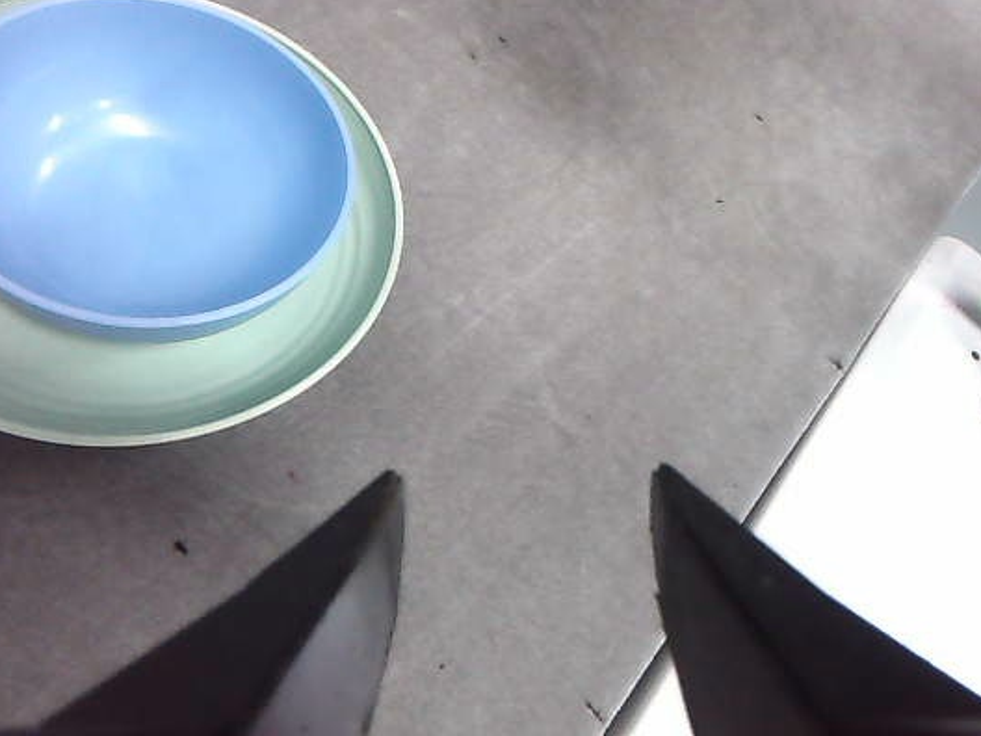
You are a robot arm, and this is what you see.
Is the fingertip distance to the blue bowl at pixel 138,164 shorter than 0.53 meters? Return JSON.

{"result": true}

Moving forward 0.21 meters along where it's aimed, does the hand stay short of the green plate at pixel 2,368? Return JSON.

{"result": false}

The green plate at pixel 2,368: left or right of the hand? Return JSON.

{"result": "left"}

